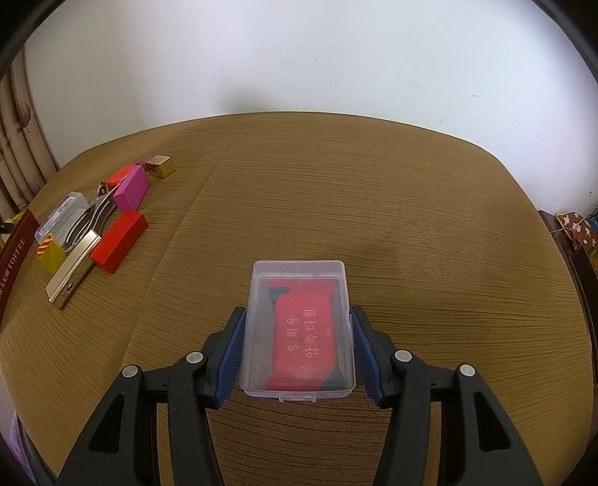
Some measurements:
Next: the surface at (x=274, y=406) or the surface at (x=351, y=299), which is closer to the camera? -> The surface at (x=274, y=406) is closer to the camera.
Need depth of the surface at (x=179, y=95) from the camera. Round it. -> The surface at (x=179, y=95) sits about 38 cm away.
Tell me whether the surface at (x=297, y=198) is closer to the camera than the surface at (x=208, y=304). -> No
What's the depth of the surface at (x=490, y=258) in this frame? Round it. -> 17 cm from the camera.
